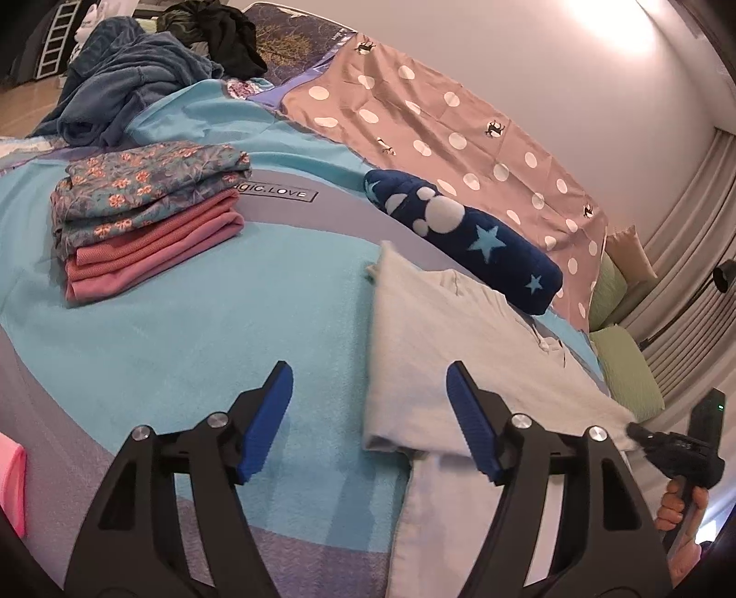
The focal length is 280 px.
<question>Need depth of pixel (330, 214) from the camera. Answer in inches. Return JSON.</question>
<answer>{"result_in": 12.4}</answer>
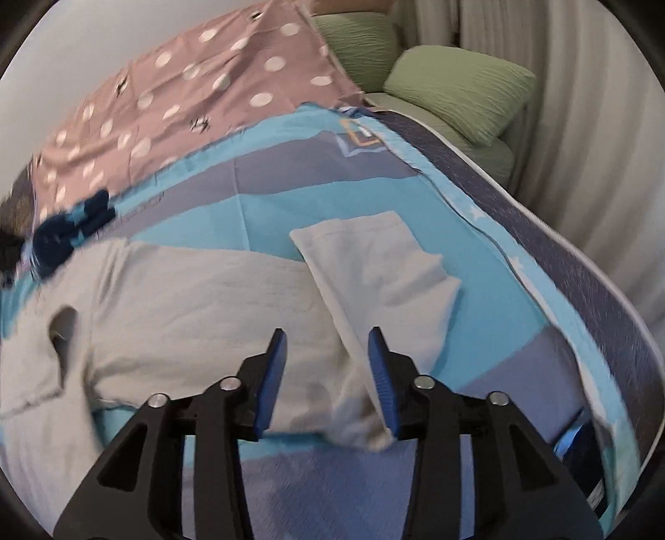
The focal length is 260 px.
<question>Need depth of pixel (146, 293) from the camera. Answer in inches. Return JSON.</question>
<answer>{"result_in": 6.9}</answer>
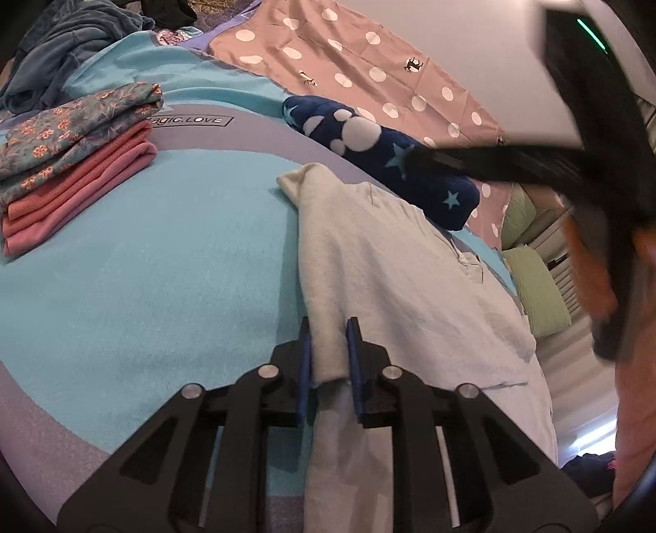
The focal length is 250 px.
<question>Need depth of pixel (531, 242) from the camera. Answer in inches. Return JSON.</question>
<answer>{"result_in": 48.7}</answer>
